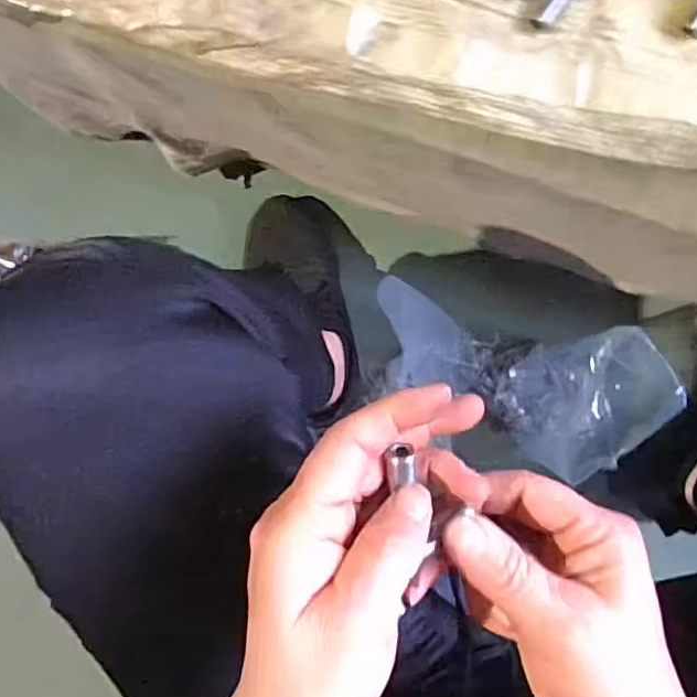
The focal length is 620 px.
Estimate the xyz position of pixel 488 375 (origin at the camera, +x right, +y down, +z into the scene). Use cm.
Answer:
(14.6, 2.9, 63.9)

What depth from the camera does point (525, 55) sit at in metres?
0.336

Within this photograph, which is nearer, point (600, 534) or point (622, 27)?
point (600, 534)

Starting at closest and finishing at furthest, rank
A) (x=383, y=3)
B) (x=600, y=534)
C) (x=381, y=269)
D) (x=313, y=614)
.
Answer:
1. (x=313, y=614)
2. (x=600, y=534)
3. (x=383, y=3)
4. (x=381, y=269)

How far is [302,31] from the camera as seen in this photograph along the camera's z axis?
33.4 centimetres

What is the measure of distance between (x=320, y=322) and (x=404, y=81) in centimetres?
23.3

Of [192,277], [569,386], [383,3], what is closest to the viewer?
[192,277]

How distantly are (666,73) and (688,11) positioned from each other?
0.040 meters

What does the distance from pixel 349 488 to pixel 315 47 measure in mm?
243

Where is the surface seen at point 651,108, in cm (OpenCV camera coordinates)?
(16.6, -13.1, 33.4)

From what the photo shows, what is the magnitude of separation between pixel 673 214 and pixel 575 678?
27.8 centimetres

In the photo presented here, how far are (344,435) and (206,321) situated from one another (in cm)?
9.9

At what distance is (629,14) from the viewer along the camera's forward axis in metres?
0.342

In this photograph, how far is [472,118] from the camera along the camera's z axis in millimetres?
342

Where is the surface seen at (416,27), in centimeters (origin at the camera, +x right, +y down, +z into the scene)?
(3.7, -17.3, 33.7)

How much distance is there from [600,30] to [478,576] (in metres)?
0.300

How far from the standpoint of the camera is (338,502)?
0.687ft

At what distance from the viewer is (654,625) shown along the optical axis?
0.219 metres

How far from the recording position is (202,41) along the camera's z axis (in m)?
0.341

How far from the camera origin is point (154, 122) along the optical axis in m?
0.504

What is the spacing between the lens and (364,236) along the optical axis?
664 mm

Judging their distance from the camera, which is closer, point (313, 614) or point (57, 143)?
point (313, 614)

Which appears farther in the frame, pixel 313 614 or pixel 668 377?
pixel 668 377
